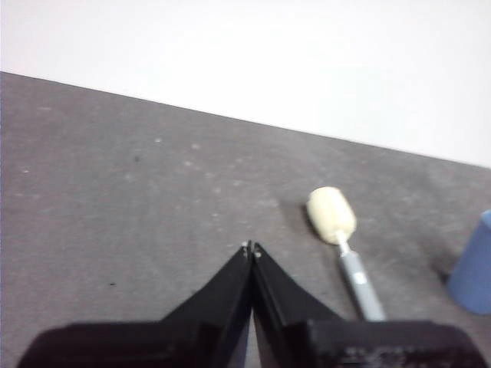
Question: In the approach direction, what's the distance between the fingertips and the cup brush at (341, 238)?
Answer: About 28.0 centimeters

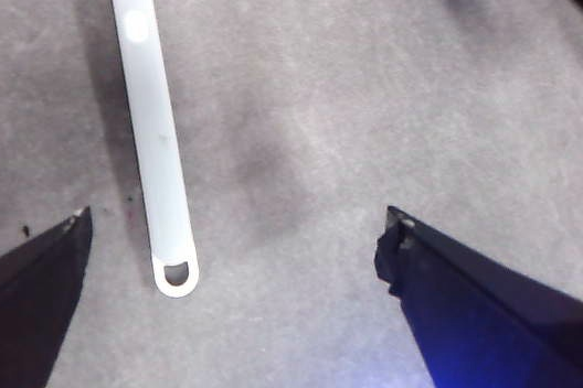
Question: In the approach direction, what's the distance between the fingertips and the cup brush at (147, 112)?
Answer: About 10.6 centimeters

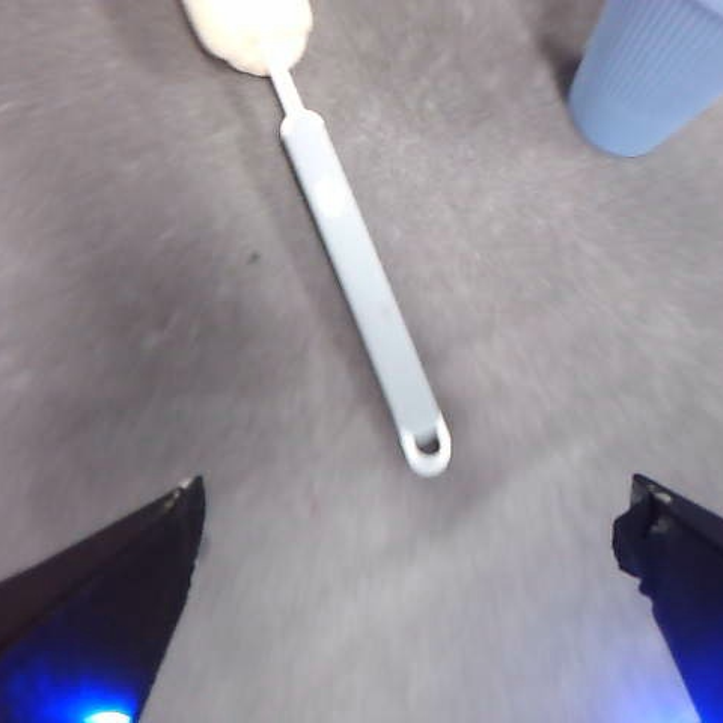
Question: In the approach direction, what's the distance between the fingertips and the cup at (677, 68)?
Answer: About 20.5 centimeters

